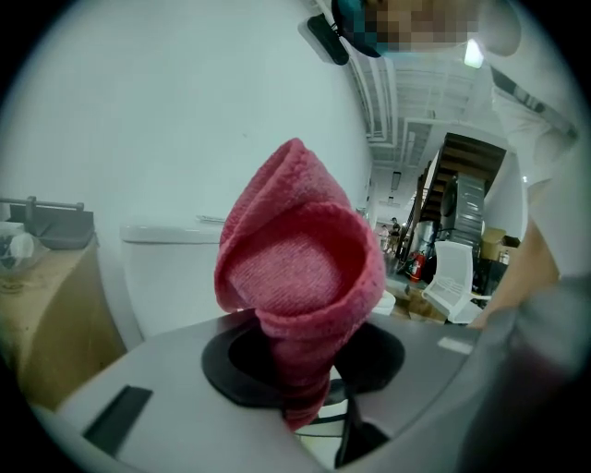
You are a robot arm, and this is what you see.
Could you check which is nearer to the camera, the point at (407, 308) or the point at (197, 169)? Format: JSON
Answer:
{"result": "point at (197, 169)"}
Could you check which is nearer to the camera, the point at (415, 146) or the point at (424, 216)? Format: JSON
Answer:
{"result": "point at (415, 146)"}
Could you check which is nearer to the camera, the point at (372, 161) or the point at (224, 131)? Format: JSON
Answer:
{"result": "point at (224, 131)"}
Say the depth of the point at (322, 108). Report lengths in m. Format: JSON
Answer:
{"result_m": 0.85}
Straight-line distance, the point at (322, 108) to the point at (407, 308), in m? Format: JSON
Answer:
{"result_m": 2.28}
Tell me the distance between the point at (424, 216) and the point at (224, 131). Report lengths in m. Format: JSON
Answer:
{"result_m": 4.33}
